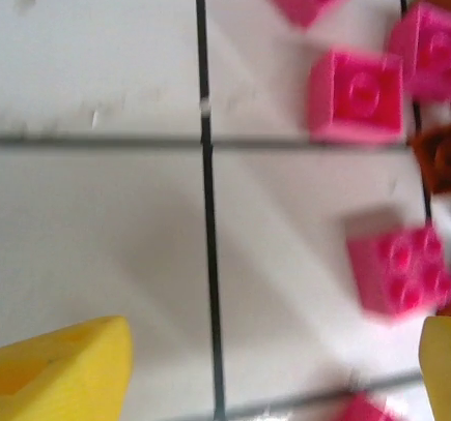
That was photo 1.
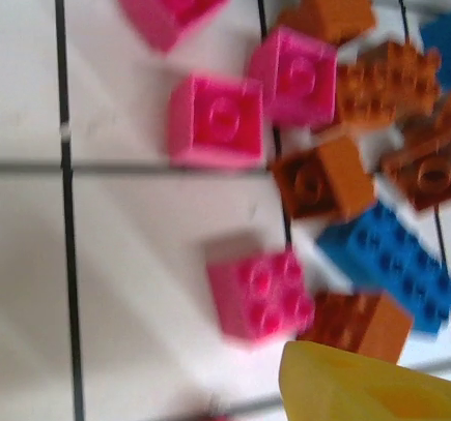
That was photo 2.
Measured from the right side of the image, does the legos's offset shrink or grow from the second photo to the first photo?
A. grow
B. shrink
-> B
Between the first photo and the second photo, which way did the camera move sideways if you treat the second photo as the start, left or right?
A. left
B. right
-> A
